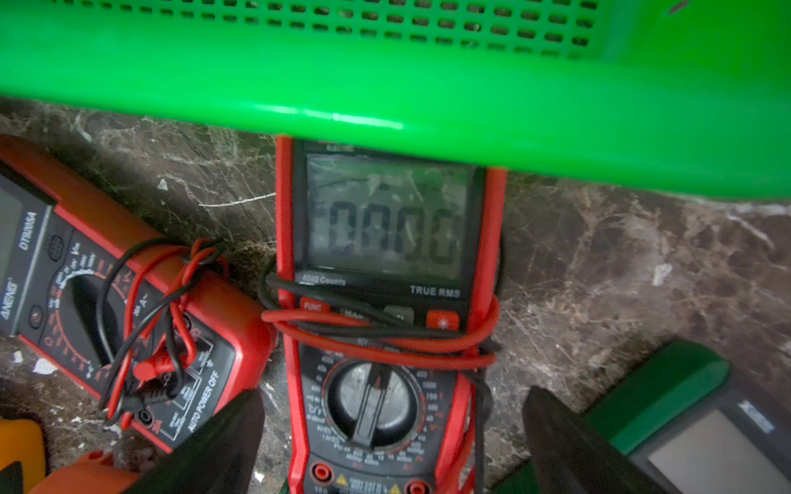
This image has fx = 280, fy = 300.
The left/right gap between the gripper fingers and the multimeter seen at (67, 230) measures 6.4 inches left.
In image space, the end effector points at the multimeter seen at (67, 230) after moving up.
Along the gripper's pointing direction, the multimeter seen at (67, 230) lies ahead of the fingertips by 2.5 inches.
